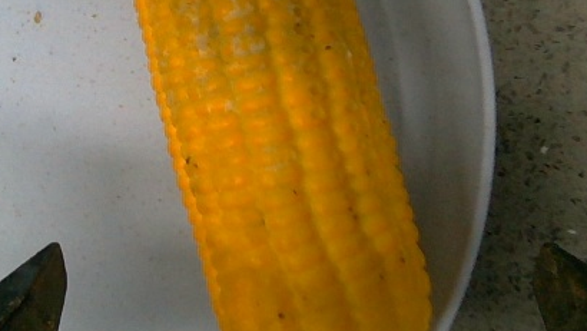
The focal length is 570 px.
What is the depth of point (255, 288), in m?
0.110
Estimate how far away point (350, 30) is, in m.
0.117
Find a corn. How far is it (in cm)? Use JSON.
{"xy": [278, 131], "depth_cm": 10.8}
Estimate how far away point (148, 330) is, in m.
0.152
